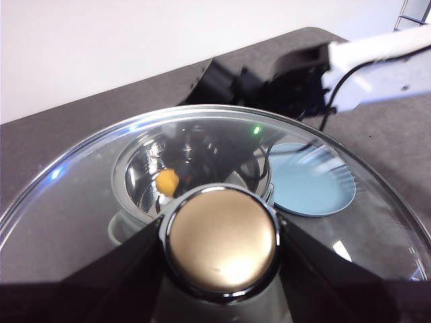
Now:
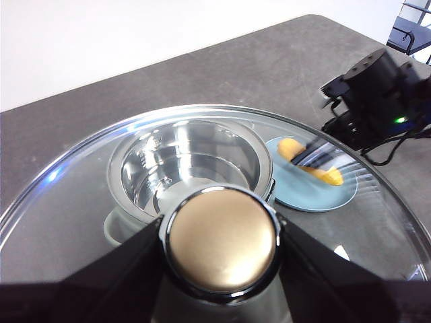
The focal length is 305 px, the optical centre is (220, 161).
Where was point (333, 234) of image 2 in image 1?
[334, 236]
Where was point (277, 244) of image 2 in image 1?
on the gripper
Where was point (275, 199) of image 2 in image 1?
[275, 204]
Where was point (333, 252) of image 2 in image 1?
on the gripper
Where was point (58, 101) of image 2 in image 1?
[64, 112]
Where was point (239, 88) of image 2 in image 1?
hidden
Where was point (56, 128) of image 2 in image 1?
[62, 137]
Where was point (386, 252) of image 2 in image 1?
[387, 254]
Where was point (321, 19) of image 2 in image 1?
[319, 32]
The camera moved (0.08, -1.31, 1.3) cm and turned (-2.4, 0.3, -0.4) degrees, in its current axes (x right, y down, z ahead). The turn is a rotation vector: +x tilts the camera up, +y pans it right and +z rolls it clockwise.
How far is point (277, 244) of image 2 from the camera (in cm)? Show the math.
Same point in image 1: it moves with the camera, so can't triangulate
Depth by eye ≈ 10.2 cm
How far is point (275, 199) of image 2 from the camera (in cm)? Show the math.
Same point in image 1: (275, 204)
Lens distortion: small
Corrected for the turn = (275, 204) rotated by (2.4, -0.3, 0.4) degrees = (273, 191)
Disparity in y = 191 - 199 = -8 px, too small to triangulate
Depth by eye ≈ 55.7 cm
